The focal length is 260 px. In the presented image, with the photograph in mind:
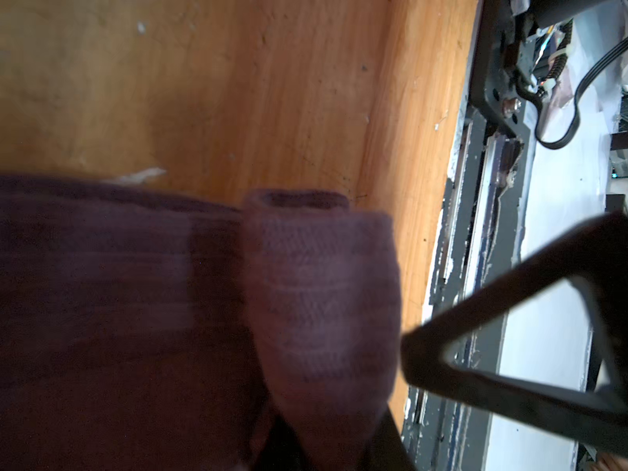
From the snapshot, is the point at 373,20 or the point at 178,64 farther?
the point at 373,20

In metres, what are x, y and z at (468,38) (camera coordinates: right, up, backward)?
(0.096, 0.114, -0.153)

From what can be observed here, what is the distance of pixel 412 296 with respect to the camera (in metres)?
0.144

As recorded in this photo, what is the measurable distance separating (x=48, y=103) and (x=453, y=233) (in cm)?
18.7

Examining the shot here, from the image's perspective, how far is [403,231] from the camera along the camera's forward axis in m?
0.135

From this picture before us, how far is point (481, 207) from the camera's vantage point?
185mm

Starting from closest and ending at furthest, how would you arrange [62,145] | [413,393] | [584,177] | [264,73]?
1. [62,145]
2. [264,73]
3. [413,393]
4. [584,177]

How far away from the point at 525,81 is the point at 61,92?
0.263 m

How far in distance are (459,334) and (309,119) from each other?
87mm

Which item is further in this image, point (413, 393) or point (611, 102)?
point (611, 102)

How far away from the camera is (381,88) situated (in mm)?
118

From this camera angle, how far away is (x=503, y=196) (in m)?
0.198

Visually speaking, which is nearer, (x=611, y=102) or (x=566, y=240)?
(x=566, y=240)

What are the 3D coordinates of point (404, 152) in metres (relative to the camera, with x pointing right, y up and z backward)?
(0.046, 0.039, -0.130)

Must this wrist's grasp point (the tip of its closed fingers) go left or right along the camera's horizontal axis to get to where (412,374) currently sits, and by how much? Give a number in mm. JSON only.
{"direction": "right", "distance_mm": 27}

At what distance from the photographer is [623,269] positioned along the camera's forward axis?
2.67 inches

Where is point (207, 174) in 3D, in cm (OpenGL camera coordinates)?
(-3.2, 1.8, -8.3)

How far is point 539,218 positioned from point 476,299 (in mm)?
241

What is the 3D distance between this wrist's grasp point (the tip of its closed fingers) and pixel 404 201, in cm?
8.6

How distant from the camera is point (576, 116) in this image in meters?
0.269

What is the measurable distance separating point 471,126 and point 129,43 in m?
0.186

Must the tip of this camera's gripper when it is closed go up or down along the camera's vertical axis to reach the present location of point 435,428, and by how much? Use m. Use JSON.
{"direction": "down", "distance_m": 0.072}

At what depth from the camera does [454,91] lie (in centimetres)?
14.9

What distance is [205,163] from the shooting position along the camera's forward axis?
3.22 inches

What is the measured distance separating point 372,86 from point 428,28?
0.055m

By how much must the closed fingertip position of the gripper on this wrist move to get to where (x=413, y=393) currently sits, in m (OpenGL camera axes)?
(0.055, -0.041, -0.063)

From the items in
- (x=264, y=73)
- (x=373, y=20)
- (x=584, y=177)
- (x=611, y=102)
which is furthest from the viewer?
(x=611, y=102)
